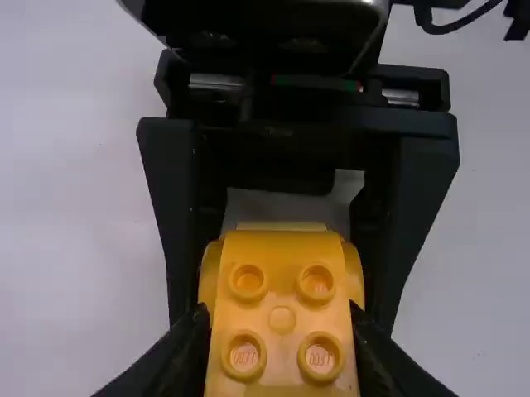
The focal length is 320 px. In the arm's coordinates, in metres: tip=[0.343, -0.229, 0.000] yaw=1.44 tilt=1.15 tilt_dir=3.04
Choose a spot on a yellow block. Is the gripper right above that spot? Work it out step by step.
Yellow block: pixel (277, 287)
Where the gripper would land: (273, 318)
Error right in the image ≈ 0.002 m
Error up in the image ≈ 0.002 m
Image right, in the arm's axes = (cos(yaw), sin(yaw)) = (cos(1.44), sin(1.44)) = (0.130, 0.991)
Image up, in the arm's axes = (-sin(yaw), cos(yaw)) = (-0.991, 0.130)
Move = error right × image right + error up × image up = 0.002 × (0.130, 0.991) + 0.002 × (-0.991, 0.130) = (-0.002, 0.002) m
Target = tip + move = (0.343, -0.229) + (-0.002, 0.002) = (0.341, -0.227) m
Distance to move = √((-0.002)² + 0.002²) = 0.003 m
Lined up (within 0.02 m)? 0.003 < 0.02, so yes
